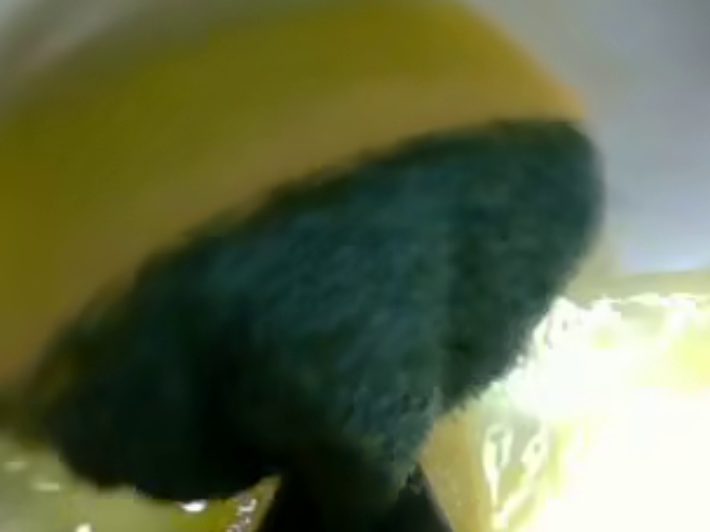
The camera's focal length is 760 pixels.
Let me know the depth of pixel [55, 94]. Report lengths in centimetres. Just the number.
8.1
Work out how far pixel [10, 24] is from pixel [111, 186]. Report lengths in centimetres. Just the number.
2.0
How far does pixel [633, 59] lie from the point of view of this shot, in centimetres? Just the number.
9.7
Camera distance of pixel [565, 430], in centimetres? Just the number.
11.5
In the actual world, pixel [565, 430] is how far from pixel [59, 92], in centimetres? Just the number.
8.4
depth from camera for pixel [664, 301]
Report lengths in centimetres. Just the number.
11.4
